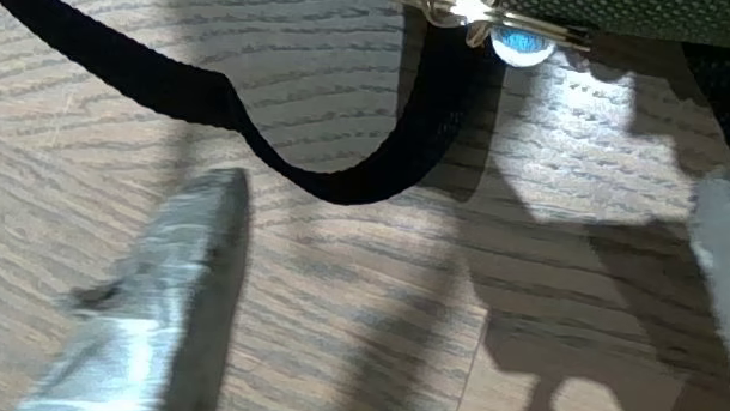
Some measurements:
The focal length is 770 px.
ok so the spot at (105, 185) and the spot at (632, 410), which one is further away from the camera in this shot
The spot at (105, 185)
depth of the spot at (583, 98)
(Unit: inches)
9.5 inches
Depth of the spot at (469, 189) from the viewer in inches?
10.2 inches
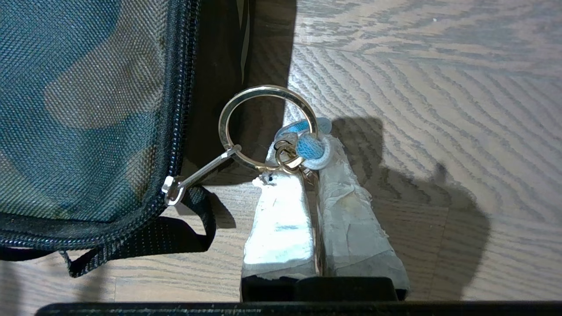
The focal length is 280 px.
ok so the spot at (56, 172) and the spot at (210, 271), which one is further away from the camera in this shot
The spot at (210, 271)
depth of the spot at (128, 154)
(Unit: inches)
4.4 inches
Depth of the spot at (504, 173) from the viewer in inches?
11.1 inches
